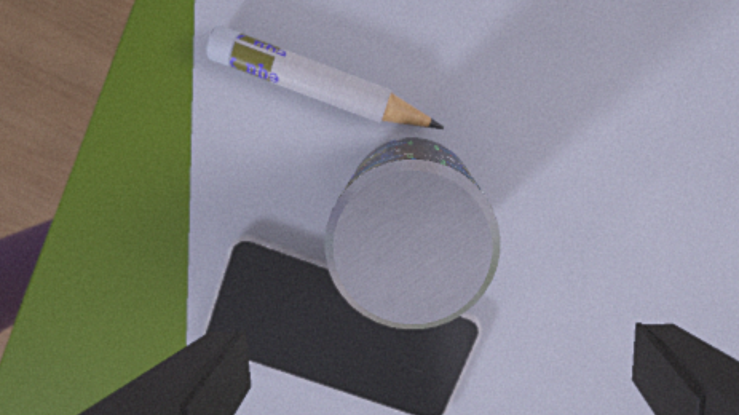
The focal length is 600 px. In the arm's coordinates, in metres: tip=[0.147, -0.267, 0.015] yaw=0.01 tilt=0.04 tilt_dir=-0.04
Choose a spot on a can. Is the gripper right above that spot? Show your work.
Can: at (412, 237)
Spot straight below the gripper: (427, 236)
Offset right in the picture ≈ -0.006 m
Offset up in the picture ≈ -0.001 m
Picture right, in the arm's axes = (cos(yaw), sin(yaw)) = (cos(0.01), sin(0.01)) = (1.000, 0.010)
Picture up, in the arm's axes = (-sin(yaw), cos(yaw)) = (-0.010, 1.000)
Move = offset right * picture right + offset up * picture up = -0.006 * (1.000, 0.010) + (-0.001) * (-0.010, 1.000) = (-0.006, -0.001) m
Target = tip + move = (0.147, -0.267) + (-0.006, -0.001) = (0.141, -0.268) m
Distance to move = sqrt((-0.006)^2 + (-0.001)^2) = 0.006 m
Lined up (within 0.02 m)? 0.006 < 0.02, so yes
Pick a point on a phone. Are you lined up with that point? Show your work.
Phone: at (334, 334)
Spot straight below the gripper: (427, 236)
Offset right in the picture ≈ -0.056 m
Offset up in the picture ≈ -0.086 m
Picture right, in the arm's axes = (cos(yaw), sin(yaw)) = (cos(0.01), sin(0.01)) = (1.000, 0.010)
Picture up, in the arm's axes = (-sin(yaw), cos(yaw)) = (-0.010, 1.000)
Move = offset right * picture right + offset up * picture up = -0.056 * (1.000, 0.010) + (-0.086) * (-0.010, 1.000) = (-0.055, -0.087) m
Target = tip + move = (0.147, -0.267) + (-0.055, -0.087) = (0.092, -0.354) m
Distance to move = sqrt((-0.055)^2 + (-0.087)^2) = 0.103 m
Lined up (within 0.02 m)? 0.103 >= 0.02, so no
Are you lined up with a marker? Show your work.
Marker: at (312, 79)
Spot straight below the gripper: (427, 236)
Offset right in the picture ≈ -0.056 m
Offset up in the picture ≈ 0.065 m
Picture right, in the arm's axes = (cos(yaw), sin(yaw)) = (cos(0.01), sin(0.01)) = (1.000, 0.010)
Picture up, in the arm's axes = (-sin(yaw), cos(yaw)) = (-0.010, 1.000)
Move = offset right * picture right + offset up * picture up = -0.056 * (1.000, 0.010) + 0.065 * (-0.010, 1.000) = (-0.057, 0.064) m
Target = tip + move = (0.147, -0.267) + (-0.057, 0.064) = (0.090, -0.203) m
Distance to move = sqrt((-0.057)^2 + 0.064^2) = 0.086 m
Lined up (within 0.02 m)? 0.086 >= 0.02, so no
